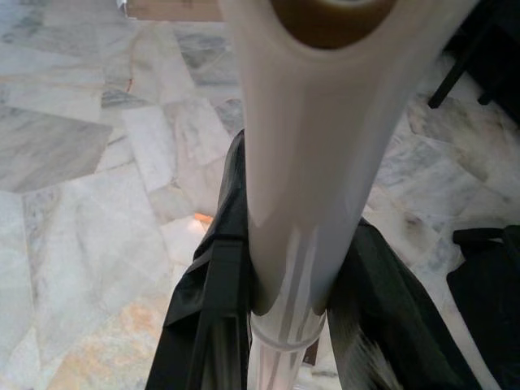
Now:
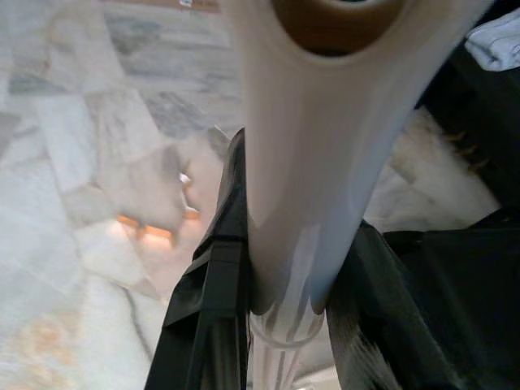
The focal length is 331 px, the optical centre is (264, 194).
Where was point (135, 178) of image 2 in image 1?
[209, 178]
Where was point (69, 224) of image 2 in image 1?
[155, 220]
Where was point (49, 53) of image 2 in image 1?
[132, 71]
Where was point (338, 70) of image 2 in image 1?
on the gripper
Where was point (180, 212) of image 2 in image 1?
hidden
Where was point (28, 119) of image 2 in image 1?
[117, 129]
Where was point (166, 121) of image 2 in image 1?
[234, 126]
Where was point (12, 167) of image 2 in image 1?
[107, 171]
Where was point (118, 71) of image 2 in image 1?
[190, 83]
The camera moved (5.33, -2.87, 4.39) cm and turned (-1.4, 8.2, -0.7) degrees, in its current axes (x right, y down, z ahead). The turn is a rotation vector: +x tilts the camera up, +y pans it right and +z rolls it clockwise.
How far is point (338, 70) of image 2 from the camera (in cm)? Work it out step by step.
Same point in image 1: it moves with the camera, so can't triangulate
Depth ≈ 5.2 cm
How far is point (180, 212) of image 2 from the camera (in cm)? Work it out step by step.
Same point in image 1: hidden, so can't triangulate
Depth ≈ 86.8 cm
